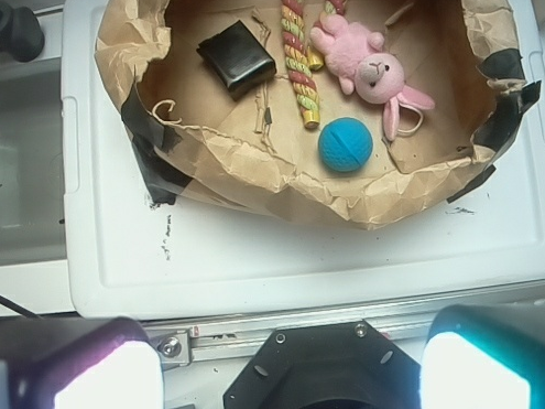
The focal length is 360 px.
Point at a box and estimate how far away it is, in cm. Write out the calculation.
Location: (236, 57)
Opposite edges: (218, 33), (257, 85)
Apparent size = √((257 − 218)² + (85 − 33)²) = 65 px
Real size ≈ 5.0 cm
Depth = focal length × real size ÷ apparent size = 360 × 5.0 ÷ 65 = 27.7 cm
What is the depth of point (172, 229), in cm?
29.0
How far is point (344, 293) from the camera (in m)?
0.28
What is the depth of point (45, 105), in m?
0.31
